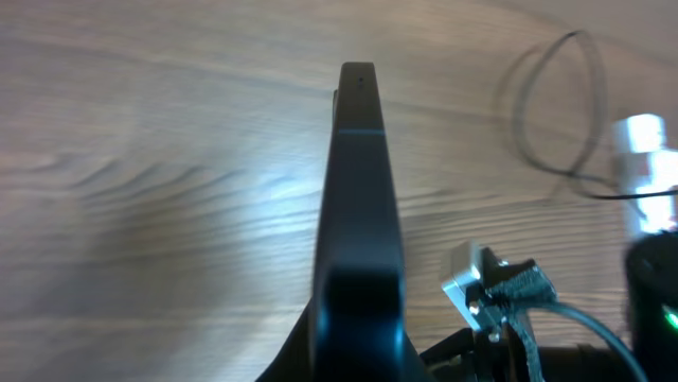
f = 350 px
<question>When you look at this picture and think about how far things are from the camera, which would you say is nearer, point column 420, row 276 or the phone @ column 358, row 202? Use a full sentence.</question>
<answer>Out of point column 420, row 276 and the phone @ column 358, row 202, closest to the camera is the phone @ column 358, row 202.</answer>
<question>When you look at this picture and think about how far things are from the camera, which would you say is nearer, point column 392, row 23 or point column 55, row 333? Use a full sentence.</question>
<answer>Out of point column 392, row 23 and point column 55, row 333, closest to the camera is point column 55, row 333.</answer>
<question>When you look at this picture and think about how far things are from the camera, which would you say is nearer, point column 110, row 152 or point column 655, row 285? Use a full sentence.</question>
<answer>Out of point column 110, row 152 and point column 655, row 285, closest to the camera is point column 655, row 285.</answer>
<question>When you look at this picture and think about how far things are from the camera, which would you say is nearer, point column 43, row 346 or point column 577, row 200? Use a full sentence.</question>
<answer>Out of point column 43, row 346 and point column 577, row 200, closest to the camera is point column 43, row 346.</answer>
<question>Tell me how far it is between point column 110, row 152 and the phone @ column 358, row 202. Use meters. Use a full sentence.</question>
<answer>Between point column 110, row 152 and the phone @ column 358, row 202, the distance is 0.285 meters.</answer>
